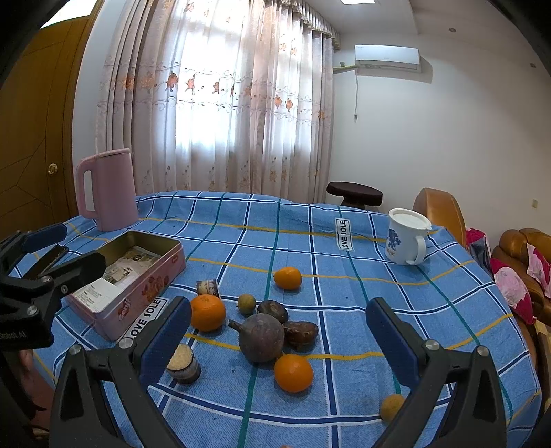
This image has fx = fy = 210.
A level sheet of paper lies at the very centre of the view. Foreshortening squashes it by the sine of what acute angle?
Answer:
22 degrees.
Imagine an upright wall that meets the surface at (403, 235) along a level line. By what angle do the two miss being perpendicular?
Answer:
83 degrees.
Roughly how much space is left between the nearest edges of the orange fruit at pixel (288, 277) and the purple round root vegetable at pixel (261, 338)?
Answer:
10.5cm.
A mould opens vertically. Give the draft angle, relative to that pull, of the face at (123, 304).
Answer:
5 degrees.
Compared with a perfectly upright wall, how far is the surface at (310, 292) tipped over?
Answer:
90 degrees.
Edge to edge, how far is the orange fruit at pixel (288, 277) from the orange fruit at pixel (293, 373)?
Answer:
13.3cm.
